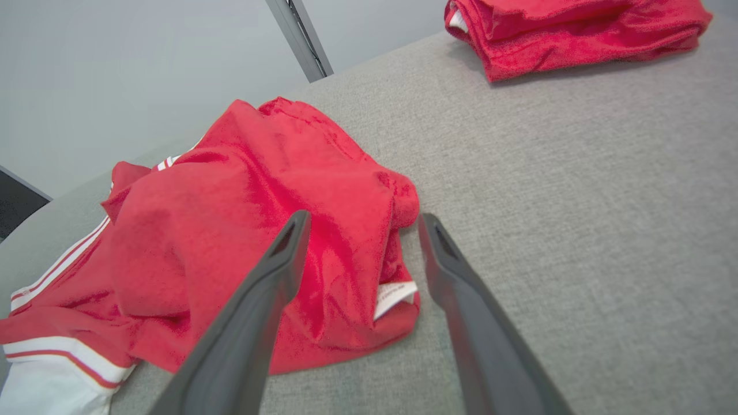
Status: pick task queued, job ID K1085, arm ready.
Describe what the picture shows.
A two-fingered gripper is held above a crumpled red garment with white stripes on a grey surface, with another piece of red fabric at the upper right.
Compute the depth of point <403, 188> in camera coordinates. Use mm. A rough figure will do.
166 millimetres
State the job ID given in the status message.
K1085
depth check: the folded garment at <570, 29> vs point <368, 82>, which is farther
point <368, 82>
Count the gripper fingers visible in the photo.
There are two gripper fingers.
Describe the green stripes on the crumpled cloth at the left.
The stripes are white, not green.
